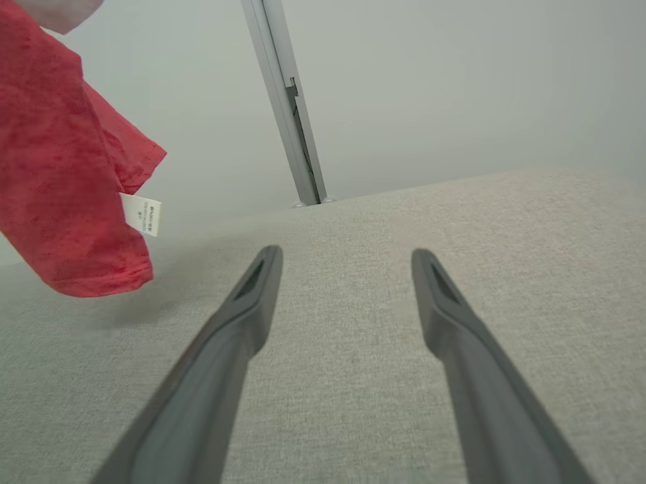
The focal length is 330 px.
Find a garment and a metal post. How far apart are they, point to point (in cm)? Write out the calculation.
Garment: pixel (36, 154), depth ≈ 19.6 cm
Metal post: pixel (285, 101), depth ≈ 64.8 cm
Offset in the image plane ≈ 22.8 cm
Depth offset = 64.8 - 19.6 = 45.2 cm
Distance = √(offset in the image plane² + depth offset²) = √(22.8² + 45.2²) = 50.6 cm
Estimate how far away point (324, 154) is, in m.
0.70
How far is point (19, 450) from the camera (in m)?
0.20
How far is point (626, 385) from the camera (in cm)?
17.0
